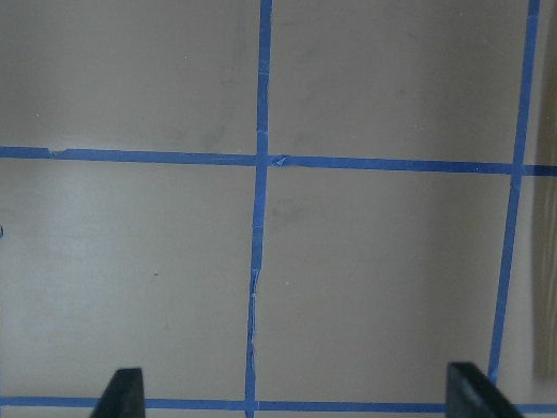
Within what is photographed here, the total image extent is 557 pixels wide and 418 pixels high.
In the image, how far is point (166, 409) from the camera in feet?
1.593

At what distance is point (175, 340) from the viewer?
1.555 ft

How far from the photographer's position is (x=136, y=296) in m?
0.463

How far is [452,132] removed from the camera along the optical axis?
46.0cm

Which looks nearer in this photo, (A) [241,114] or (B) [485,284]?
(A) [241,114]

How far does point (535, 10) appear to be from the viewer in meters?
0.447

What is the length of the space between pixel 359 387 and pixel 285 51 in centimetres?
32.7

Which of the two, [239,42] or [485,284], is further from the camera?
[485,284]

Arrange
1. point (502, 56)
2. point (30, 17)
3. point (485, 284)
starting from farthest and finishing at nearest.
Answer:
point (485, 284) > point (502, 56) > point (30, 17)

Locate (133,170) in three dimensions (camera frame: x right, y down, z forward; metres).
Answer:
(-0.131, -0.034, 0.443)

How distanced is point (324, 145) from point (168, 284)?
0.193 m

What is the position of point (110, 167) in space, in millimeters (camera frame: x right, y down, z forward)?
(-151, -37, 441)

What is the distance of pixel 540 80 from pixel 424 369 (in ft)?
0.955

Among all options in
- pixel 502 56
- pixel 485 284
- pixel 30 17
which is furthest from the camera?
pixel 485 284

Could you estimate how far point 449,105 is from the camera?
0.455 meters

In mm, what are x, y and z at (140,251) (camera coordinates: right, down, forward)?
(-127, 39, 456)

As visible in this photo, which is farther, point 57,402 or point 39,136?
point 57,402

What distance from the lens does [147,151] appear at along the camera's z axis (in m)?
0.441

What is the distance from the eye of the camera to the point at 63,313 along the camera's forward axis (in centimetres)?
46.1

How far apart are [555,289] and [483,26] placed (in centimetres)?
25.9

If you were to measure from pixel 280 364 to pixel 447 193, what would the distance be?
227 mm

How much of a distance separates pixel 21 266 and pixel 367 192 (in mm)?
326

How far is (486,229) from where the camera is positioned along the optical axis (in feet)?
1.571
